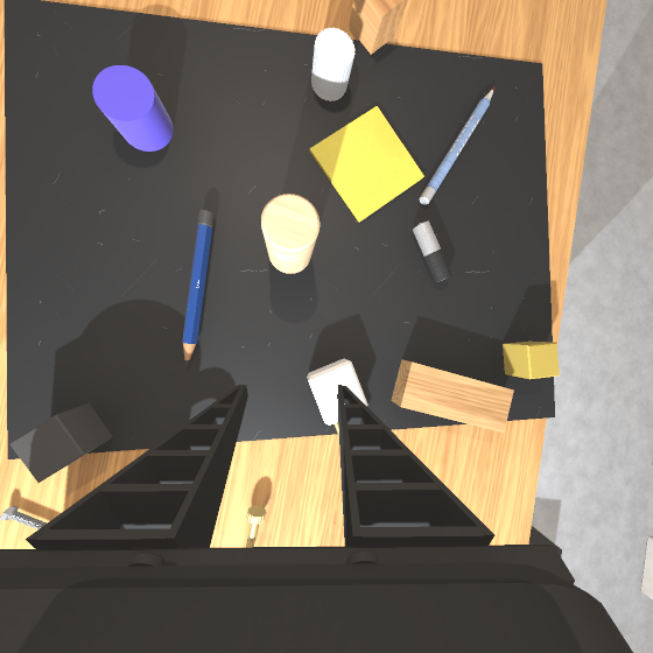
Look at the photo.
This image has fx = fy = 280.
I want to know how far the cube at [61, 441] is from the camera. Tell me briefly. 173 mm from the camera.
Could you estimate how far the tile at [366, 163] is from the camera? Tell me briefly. Roughly 232 mm from the viewpoint.
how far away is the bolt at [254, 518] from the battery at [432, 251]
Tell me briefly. Around 250 mm.
